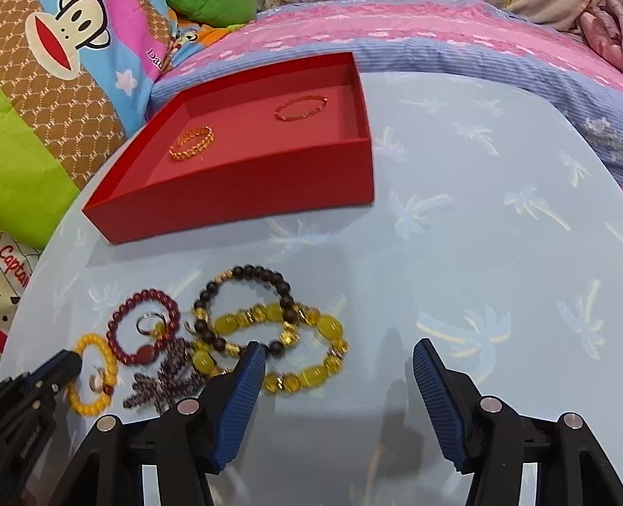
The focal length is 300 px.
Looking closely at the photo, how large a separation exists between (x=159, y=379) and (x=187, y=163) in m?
0.230

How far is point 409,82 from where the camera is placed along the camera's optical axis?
12.85 inches

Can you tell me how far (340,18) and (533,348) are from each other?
31.81 inches

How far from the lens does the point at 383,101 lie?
11.68 inches

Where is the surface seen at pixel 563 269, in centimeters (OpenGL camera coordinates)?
(15.6, -0.7, -13.7)

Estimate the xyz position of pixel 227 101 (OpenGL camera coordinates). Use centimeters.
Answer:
(-11.9, 20.9, -36.5)

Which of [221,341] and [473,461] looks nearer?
[473,461]

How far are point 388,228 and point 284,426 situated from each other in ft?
0.428

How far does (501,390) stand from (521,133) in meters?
0.251

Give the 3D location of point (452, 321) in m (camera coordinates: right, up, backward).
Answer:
(0.072, -0.035, -0.139)

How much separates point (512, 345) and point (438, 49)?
1.424 feet

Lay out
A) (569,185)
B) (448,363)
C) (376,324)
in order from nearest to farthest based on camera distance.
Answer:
(448,363)
(376,324)
(569,185)

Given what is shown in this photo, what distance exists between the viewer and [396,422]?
0.116 m

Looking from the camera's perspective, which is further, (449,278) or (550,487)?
(449,278)

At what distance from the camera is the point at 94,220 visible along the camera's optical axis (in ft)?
0.693

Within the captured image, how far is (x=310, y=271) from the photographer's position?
0.580 ft

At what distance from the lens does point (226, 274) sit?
7.27 inches

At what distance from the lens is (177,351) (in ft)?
0.514

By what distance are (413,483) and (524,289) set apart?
120 mm

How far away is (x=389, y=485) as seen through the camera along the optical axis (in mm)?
98

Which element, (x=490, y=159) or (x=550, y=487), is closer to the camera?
(x=550, y=487)

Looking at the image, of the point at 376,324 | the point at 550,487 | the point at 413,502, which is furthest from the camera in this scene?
the point at 376,324

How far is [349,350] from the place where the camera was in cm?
14.3
